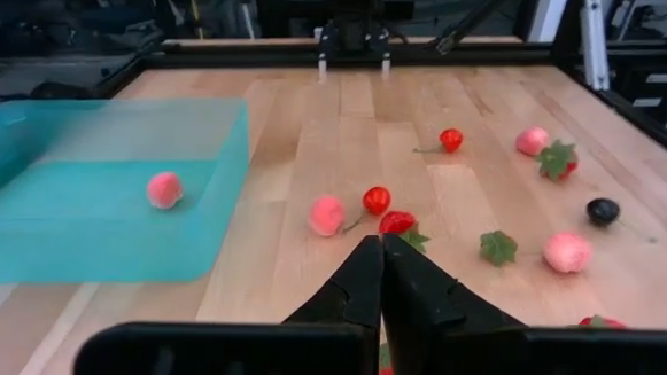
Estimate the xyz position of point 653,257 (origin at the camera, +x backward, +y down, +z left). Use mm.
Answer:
(-280, 55, -251)

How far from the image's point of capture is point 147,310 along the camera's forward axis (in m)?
0.26

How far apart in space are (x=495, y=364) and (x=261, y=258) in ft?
0.87

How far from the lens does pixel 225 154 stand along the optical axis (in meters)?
0.31

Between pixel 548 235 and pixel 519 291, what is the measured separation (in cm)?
7.3

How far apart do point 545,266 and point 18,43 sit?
3995mm

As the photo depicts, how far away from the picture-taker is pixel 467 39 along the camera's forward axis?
0.68 m

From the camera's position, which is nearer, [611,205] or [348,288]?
[348,288]

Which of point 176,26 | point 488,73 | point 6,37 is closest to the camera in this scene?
point 488,73

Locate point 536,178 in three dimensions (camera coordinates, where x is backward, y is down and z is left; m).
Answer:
(-0.369, -0.009, -0.207)

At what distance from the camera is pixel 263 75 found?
2.024 feet

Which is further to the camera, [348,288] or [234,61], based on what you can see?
[234,61]

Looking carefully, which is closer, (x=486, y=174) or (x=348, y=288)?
(x=348, y=288)

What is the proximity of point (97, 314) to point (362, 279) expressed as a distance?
0.836ft

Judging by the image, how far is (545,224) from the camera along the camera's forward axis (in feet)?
1.03

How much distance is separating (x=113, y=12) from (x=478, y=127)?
301.1cm

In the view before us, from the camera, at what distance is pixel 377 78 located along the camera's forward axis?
594 millimetres

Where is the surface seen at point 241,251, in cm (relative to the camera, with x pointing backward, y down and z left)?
(-29.9, 5.1, 7.3)

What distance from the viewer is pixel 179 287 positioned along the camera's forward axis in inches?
10.71

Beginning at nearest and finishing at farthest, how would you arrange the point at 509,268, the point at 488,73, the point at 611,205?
the point at 509,268, the point at 611,205, the point at 488,73

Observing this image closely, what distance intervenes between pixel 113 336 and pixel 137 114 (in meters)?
0.39

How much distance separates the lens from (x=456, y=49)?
0.64 meters

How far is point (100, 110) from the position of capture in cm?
37.9
